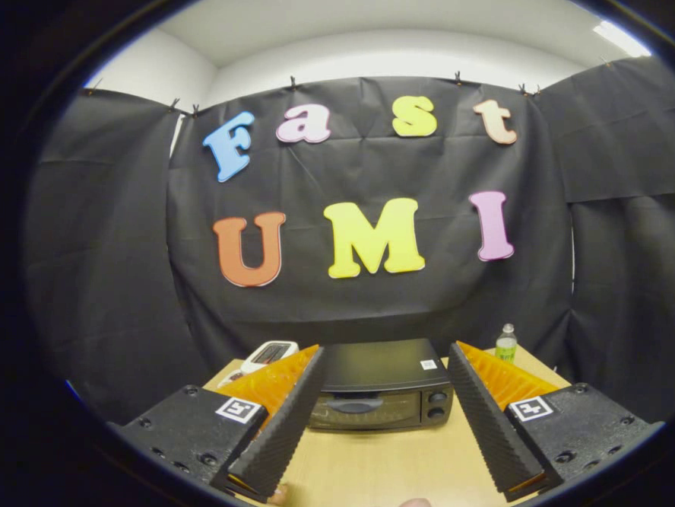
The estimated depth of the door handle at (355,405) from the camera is 37 cm.
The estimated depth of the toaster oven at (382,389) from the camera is 38 cm.
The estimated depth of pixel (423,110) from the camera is 86 cm.
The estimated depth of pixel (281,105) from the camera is 93 cm.
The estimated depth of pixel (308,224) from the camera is 89 cm.
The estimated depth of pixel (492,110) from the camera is 80 cm.
